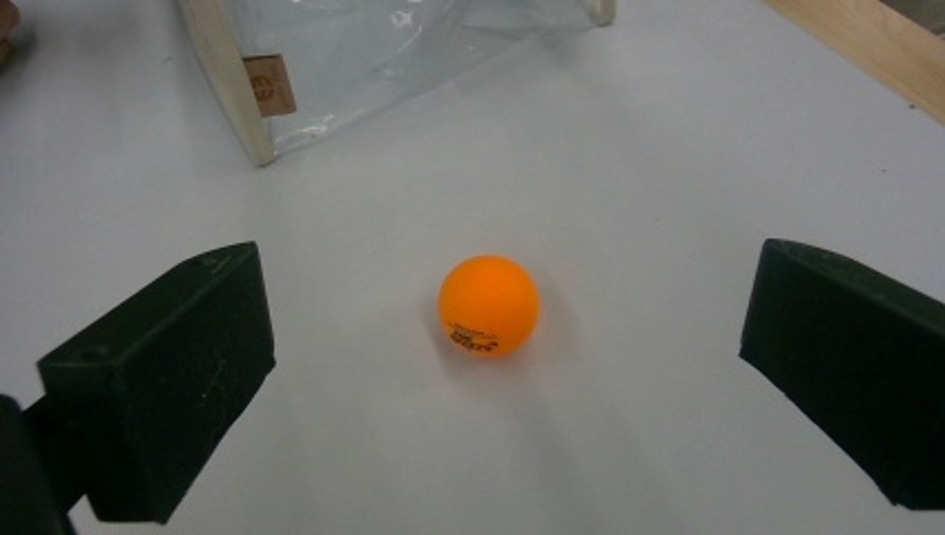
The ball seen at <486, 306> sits 18 centimetres from the camera.
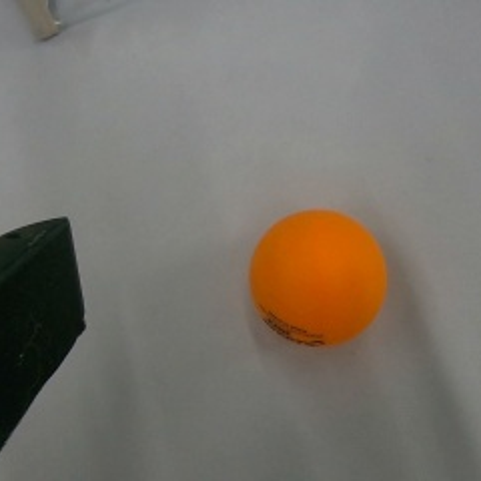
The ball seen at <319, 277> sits 11 centimetres from the camera.
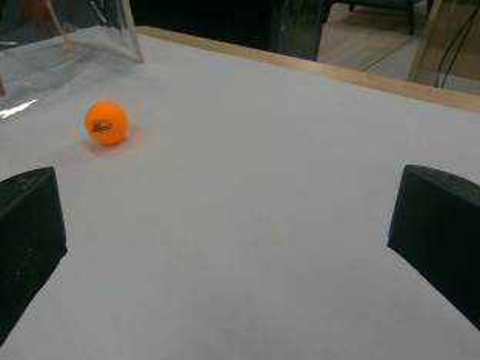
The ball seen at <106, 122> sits 30 centimetres from the camera.
